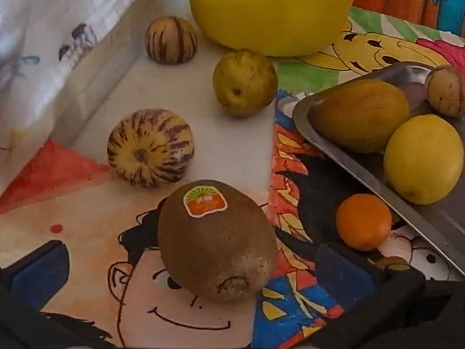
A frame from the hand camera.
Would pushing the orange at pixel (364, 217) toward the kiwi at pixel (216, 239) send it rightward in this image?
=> no
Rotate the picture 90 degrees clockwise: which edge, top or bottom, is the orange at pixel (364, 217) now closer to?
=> bottom
